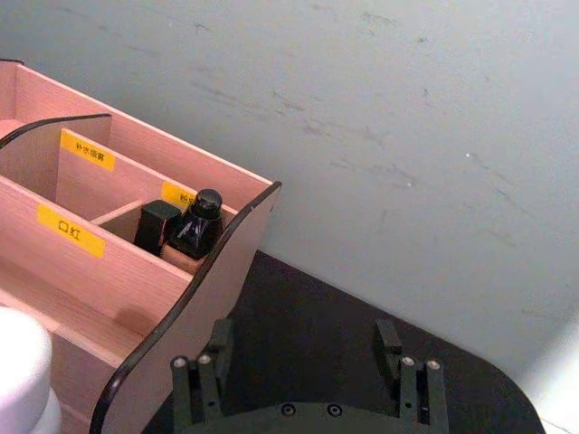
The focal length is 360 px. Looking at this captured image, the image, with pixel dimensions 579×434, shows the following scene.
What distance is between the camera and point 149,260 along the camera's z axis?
0.677ft

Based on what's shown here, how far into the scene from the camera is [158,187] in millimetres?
260

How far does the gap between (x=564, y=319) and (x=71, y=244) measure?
480 mm

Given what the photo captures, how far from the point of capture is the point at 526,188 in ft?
1.158

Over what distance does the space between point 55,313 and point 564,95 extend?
442 millimetres

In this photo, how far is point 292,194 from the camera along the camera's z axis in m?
0.426

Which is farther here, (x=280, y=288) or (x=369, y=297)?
(x=369, y=297)

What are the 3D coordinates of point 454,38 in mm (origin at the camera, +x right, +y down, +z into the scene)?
(154, -165, 325)

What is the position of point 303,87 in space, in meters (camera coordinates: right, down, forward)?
(0.017, -0.139, 0.379)

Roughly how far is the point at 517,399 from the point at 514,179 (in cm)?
23.8

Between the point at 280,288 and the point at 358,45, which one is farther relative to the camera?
the point at 280,288

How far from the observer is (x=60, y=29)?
43.6 cm

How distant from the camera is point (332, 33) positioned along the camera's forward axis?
35.3 cm

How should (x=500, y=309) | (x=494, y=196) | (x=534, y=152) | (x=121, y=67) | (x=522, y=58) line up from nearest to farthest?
(x=522, y=58), (x=534, y=152), (x=494, y=196), (x=500, y=309), (x=121, y=67)

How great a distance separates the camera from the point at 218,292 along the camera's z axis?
0.828 ft

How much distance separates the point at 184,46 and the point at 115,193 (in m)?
0.216

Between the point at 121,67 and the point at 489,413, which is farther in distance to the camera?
the point at 121,67

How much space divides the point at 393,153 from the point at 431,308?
194mm

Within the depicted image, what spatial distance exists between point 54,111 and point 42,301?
19.3 cm

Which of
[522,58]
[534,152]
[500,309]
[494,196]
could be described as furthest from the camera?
[500,309]

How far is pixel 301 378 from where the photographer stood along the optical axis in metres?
0.304

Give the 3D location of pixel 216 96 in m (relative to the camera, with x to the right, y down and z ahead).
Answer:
(-0.081, -0.140, 0.410)

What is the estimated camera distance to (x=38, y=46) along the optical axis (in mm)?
453
